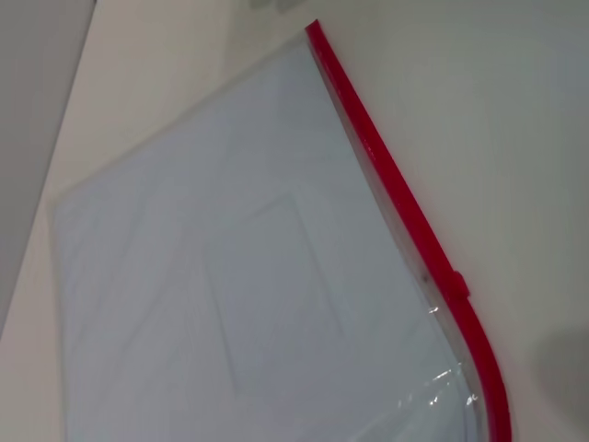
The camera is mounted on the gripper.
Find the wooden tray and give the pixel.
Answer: I can't see the wooden tray here.
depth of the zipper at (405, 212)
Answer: 10.4 inches from the camera.
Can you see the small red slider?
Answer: yep
